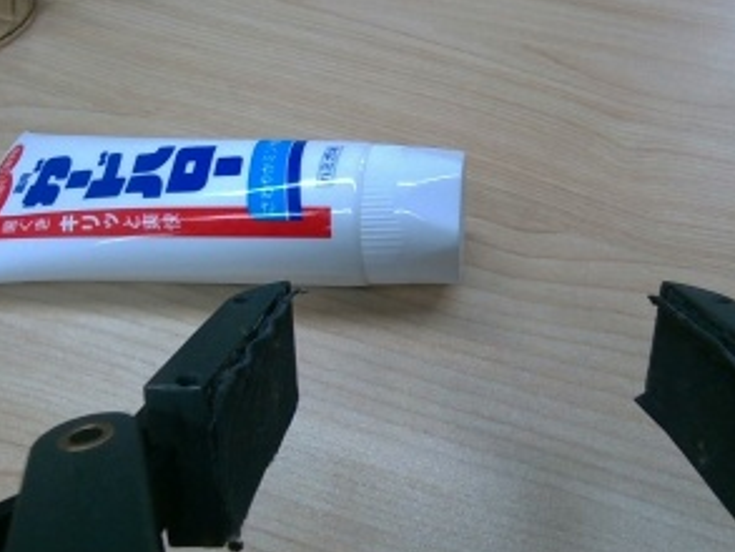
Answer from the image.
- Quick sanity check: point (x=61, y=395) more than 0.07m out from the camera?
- Yes.
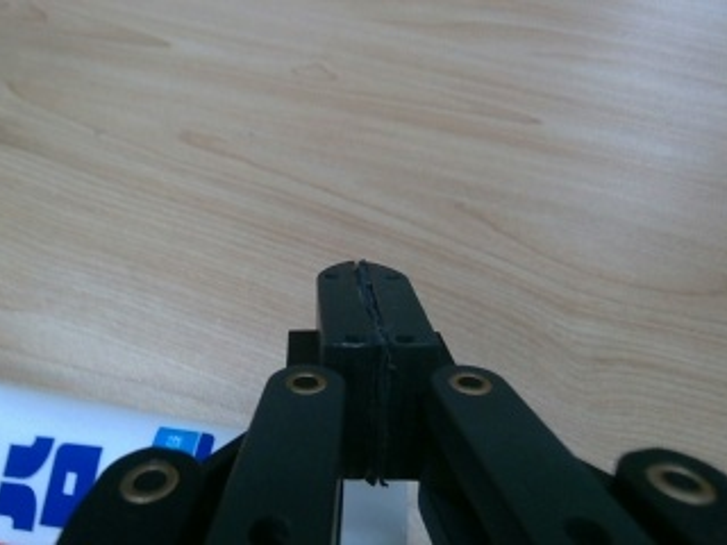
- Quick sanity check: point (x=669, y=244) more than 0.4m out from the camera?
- No.
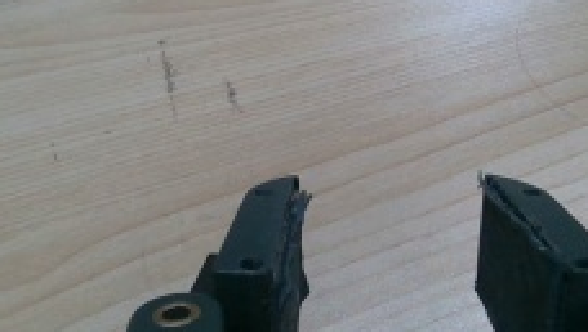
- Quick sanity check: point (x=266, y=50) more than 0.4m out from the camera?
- No.
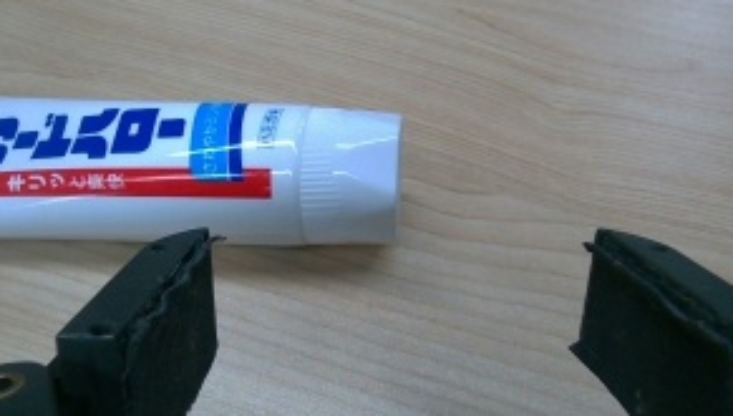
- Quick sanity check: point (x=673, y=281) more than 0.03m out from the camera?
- Yes.
